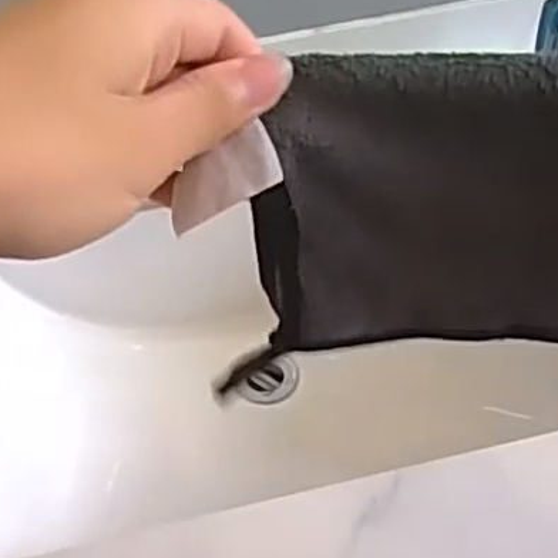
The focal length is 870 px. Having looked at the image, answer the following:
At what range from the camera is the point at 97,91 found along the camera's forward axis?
0.729 feet

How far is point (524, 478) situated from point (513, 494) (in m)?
0.01

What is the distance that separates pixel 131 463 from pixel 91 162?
1.460 ft

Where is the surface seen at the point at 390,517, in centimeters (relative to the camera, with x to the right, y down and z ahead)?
(7.1, 15.1, 53.8)

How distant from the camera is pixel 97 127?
22.2 cm

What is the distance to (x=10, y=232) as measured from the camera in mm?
209

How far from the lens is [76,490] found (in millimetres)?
601

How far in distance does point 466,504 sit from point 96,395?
295 millimetres

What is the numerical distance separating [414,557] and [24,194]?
39.8cm

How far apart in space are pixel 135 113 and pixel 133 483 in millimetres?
437

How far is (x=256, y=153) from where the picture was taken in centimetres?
27.2

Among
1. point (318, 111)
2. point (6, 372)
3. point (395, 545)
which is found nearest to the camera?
point (318, 111)

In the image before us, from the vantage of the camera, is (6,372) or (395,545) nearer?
(395,545)

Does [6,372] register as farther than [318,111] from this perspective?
Yes

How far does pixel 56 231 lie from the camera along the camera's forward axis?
0.711 ft

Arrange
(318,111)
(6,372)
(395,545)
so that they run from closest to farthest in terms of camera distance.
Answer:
(318,111) < (395,545) < (6,372)

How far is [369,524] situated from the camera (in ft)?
1.75

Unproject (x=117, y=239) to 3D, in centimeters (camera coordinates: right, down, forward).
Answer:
(-14.5, -3.3, 79.2)

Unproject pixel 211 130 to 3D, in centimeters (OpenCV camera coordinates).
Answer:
(-1.9, -4.2, 25.5)

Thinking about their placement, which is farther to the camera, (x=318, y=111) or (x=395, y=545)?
(x=395, y=545)

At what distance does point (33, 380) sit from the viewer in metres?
0.67

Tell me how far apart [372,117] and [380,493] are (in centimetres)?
33.2

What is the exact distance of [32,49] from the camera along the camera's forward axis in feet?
0.69
